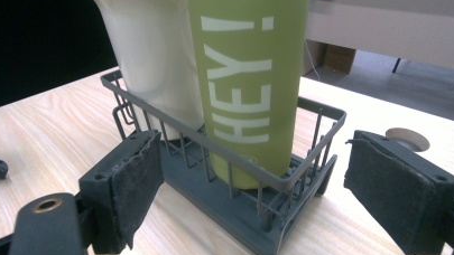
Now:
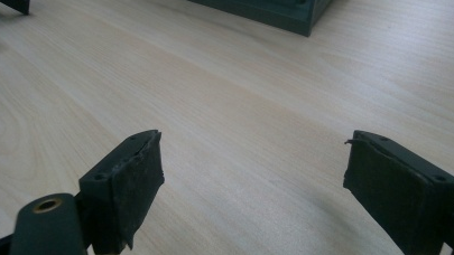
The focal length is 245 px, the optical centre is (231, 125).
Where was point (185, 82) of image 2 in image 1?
out of view
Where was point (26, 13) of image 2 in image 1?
[3, 178]
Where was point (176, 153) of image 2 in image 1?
out of view
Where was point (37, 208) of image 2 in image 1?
on the gripper
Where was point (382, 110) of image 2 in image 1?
out of view
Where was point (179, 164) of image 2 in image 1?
out of view
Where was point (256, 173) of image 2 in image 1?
out of view
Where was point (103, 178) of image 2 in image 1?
on the gripper
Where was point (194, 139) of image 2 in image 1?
out of view
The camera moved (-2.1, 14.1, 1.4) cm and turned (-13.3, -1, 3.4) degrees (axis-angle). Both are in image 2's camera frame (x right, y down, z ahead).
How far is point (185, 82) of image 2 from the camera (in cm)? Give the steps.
Same point in image 1: out of view, so can't triangulate
Depth ≈ 18.3 cm
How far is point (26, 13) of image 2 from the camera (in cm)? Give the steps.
Same point in image 1: (3, 178)
Lens distortion: small
Corrected for the turn = (3, 178) rotated by (13.3, 1, -3.4) degrees = (19, 133)
Parallax in y = 133 - 13 = 120 px
Pixels from centre = 133 - 125 = 8 px
Depth = (focal length × move down - pixels from centre × move ahead) / parallax = (245 × 14.1 - 8 × 1.4) / 120 = (3454.5 - 11.2) / 120 = 3443.3 / 120 = 28.7 cm
